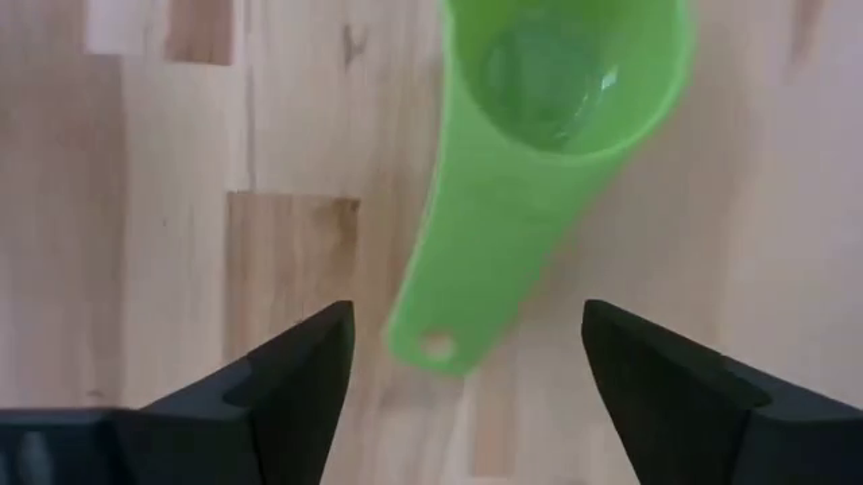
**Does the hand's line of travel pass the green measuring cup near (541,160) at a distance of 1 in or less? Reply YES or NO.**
NO

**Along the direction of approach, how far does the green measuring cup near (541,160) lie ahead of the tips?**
Estimated 1 cm.

